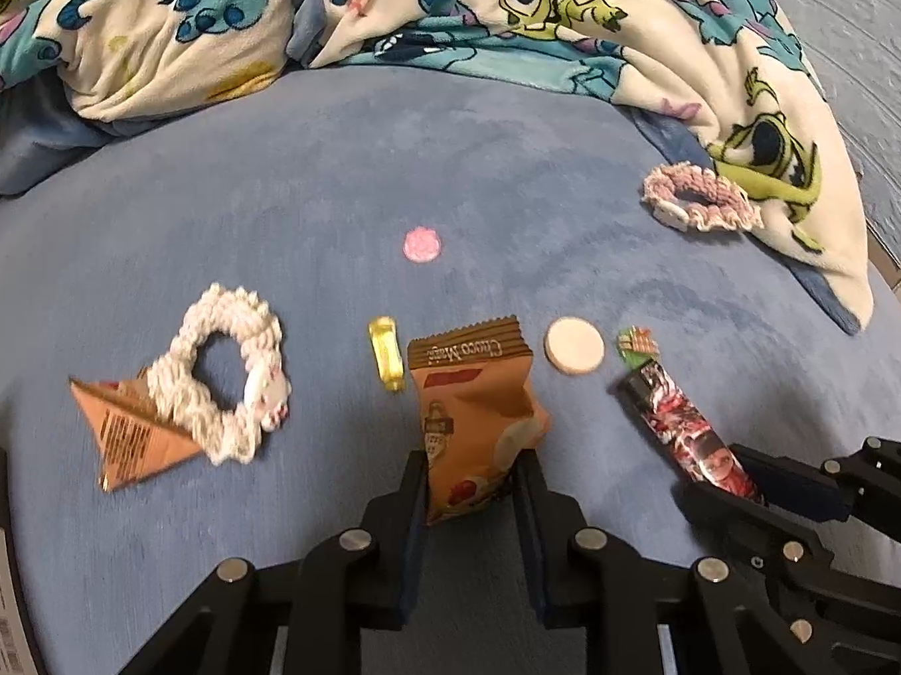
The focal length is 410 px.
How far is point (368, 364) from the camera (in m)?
0.15
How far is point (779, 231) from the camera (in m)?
0.19
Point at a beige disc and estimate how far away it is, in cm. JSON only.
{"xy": [573, 342], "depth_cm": 16.2}
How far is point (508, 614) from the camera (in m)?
0.11
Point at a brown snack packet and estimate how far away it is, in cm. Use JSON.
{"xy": [481, 414], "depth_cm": 10.6}
